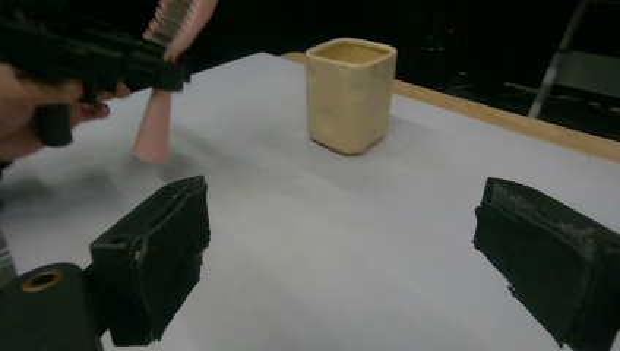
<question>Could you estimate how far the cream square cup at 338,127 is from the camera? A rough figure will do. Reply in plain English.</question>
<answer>The estimated depth of the cream square cup at 338,127 from the camera is 35 cm.</answer>
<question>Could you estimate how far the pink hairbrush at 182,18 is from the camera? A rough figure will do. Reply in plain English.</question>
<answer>The estimated depth of the pink hairbrush at 182,18 from the camera is 23 cm.</answer>
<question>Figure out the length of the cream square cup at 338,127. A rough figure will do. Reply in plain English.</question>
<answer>The longest measurement of the cream square cup at 338,127 is around 14 cm.</answer>
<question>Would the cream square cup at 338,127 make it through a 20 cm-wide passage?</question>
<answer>Yes.</answer>
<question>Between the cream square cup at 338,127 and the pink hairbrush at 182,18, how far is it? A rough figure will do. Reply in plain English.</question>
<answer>The estimated distance from the cream square cup at 338,127 to the pink hairbrush at 182,18 is 19 cm.</answer>
